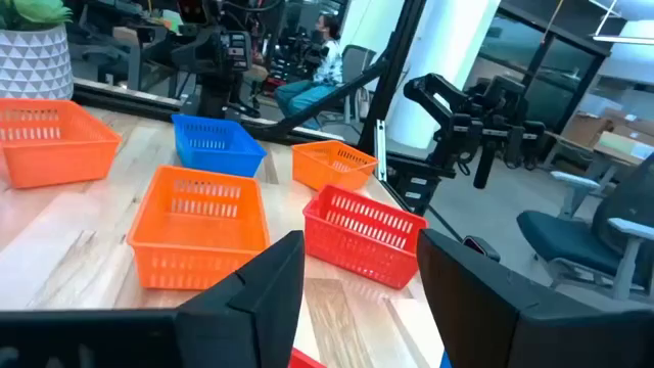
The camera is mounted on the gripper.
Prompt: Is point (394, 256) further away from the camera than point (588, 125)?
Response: No.

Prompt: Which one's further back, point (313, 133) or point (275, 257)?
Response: Point (313, 133).

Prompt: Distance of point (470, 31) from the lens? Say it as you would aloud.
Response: Two hundred seventy-three centimetres.

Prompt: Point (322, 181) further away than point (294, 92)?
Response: No.

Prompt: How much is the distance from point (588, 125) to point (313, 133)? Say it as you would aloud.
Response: Three hundred eighty-five centimetres.

